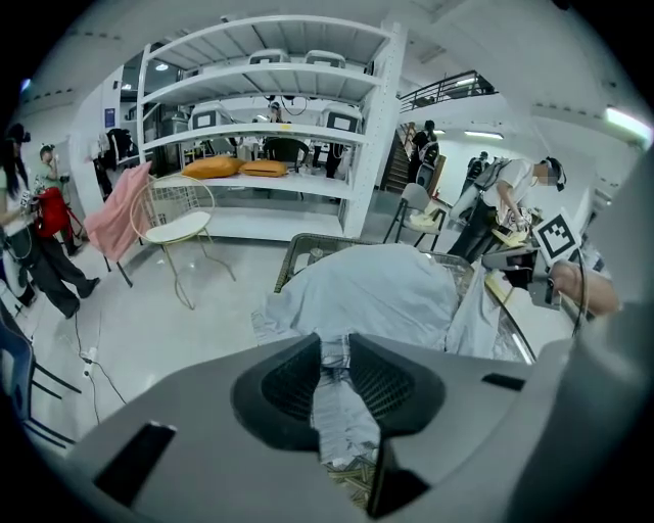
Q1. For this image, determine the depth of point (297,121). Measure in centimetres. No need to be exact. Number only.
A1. 126

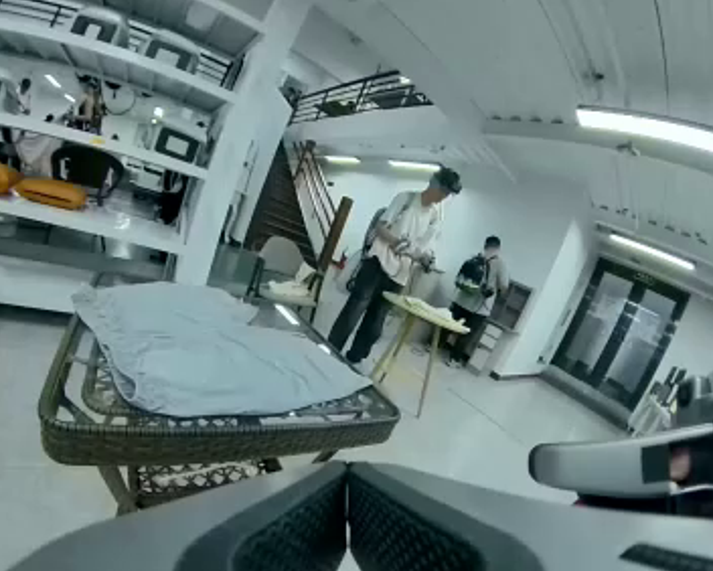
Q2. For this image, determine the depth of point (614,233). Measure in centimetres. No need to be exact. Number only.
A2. 393

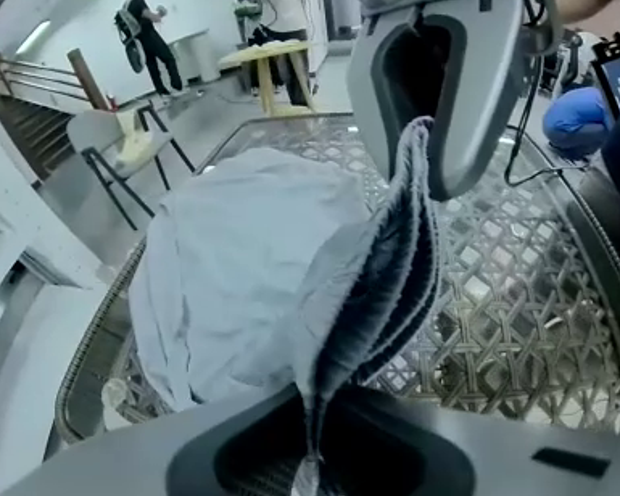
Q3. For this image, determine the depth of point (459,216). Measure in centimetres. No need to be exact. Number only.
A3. 25

